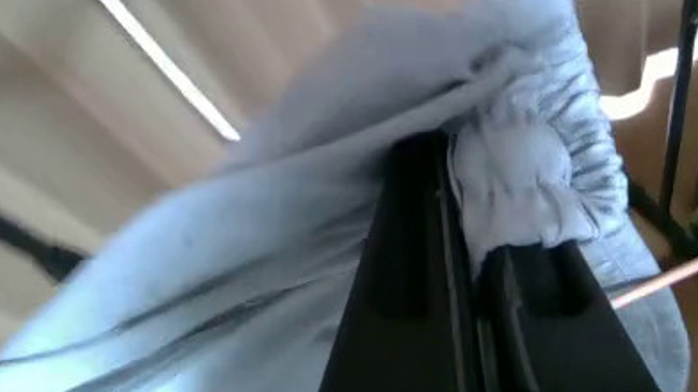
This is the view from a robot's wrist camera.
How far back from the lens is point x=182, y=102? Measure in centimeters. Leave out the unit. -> 74.4
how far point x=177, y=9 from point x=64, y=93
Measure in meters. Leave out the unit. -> 0.156
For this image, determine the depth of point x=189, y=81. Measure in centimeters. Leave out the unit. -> 72.8
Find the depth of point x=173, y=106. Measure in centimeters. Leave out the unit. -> 74.0
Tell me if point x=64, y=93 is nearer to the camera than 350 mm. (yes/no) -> no
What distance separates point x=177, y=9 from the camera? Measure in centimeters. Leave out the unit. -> 65.9
